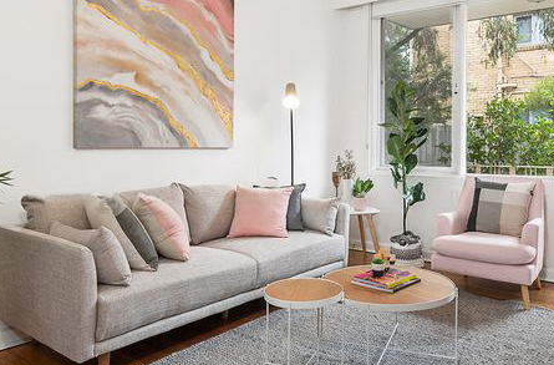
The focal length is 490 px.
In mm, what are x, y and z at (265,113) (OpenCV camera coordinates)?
(-86, -636, 4525)

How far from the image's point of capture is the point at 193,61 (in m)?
3.83

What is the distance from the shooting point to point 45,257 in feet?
8.44

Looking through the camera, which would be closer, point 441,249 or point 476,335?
point 476,335

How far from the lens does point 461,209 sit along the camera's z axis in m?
3.94

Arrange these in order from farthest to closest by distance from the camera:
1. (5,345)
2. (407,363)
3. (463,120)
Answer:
(463,120) → (5,345) → (407,363)

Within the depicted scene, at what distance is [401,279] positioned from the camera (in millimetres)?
2511

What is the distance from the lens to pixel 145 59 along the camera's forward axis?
11.5ft

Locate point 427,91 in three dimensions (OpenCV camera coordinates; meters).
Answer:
(1.54, -0.93, 4.79)

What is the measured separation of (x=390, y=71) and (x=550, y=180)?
2.01 meters

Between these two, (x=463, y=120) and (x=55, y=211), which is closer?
(x=55, y=211)

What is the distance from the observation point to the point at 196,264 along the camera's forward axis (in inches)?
117

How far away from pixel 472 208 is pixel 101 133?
2824mm

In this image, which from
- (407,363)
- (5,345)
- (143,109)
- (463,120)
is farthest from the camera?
(463,120)

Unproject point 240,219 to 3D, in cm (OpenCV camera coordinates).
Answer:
(-25, 27, 371)

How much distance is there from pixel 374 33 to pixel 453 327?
128 inches

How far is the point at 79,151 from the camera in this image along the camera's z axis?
10.7 feet

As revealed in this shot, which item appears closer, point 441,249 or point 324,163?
point 441,249

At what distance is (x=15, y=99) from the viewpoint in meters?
2.98

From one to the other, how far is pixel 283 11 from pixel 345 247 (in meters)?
2.34

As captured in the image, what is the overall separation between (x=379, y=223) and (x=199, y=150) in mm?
2168

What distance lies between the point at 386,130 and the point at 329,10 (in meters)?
1.44

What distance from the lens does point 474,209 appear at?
3.83 meters
